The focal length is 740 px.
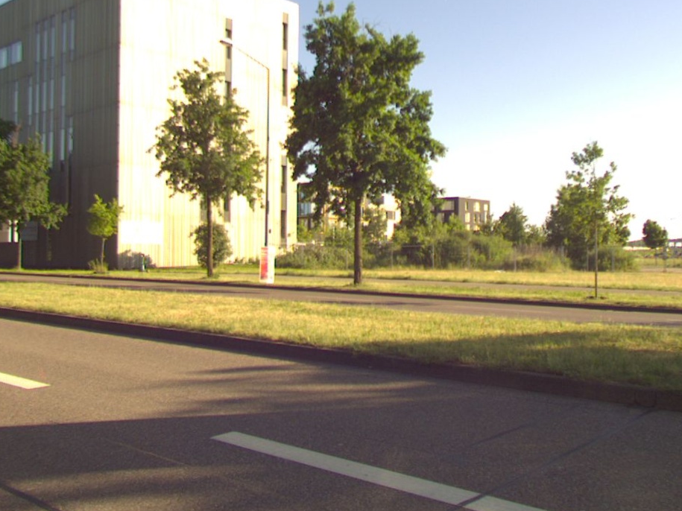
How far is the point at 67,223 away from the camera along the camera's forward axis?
59499 mm

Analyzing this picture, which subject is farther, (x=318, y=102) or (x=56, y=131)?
(x=56, y=131)

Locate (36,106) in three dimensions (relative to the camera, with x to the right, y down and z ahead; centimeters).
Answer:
(-2591, -1236, 6380)

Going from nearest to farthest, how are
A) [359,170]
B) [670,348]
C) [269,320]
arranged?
[670,348], [269,320], [359,170]

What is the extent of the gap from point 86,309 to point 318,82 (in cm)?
1643

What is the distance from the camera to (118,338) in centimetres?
1197

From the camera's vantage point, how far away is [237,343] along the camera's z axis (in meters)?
10.3

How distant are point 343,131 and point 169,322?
15645 millimetres

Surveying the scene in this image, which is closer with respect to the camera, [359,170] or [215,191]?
[359,170]

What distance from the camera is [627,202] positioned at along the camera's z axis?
2239cm

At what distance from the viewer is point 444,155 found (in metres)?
29.0

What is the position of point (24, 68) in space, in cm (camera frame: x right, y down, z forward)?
(-2736, -1576, 6475)

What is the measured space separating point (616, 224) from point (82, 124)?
46.7 m

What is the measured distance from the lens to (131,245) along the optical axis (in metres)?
55.2

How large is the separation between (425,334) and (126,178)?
158 ft

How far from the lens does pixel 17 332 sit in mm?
13006

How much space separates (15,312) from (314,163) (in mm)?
15790

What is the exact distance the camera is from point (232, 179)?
109 ft

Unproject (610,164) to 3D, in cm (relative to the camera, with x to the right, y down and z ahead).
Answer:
(822, -271, 2233)

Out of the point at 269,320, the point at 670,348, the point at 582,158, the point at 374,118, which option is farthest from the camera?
the point at 374,118

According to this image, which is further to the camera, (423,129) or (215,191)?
(215,191)

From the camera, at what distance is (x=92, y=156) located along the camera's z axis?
5711 centimetres

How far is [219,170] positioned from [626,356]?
91.6 feet
